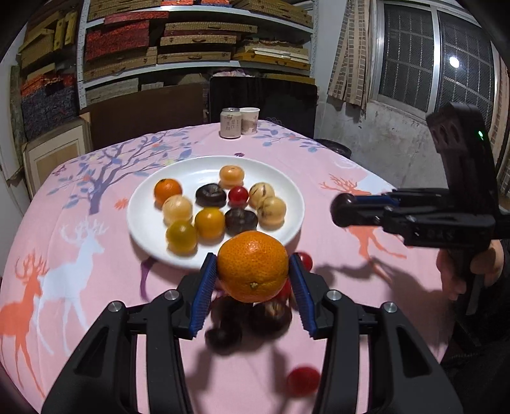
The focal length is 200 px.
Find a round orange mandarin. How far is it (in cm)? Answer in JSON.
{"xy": [253, 266], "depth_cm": 10.5}
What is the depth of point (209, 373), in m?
0.12
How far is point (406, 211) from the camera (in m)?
0.11
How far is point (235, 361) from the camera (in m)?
0.14
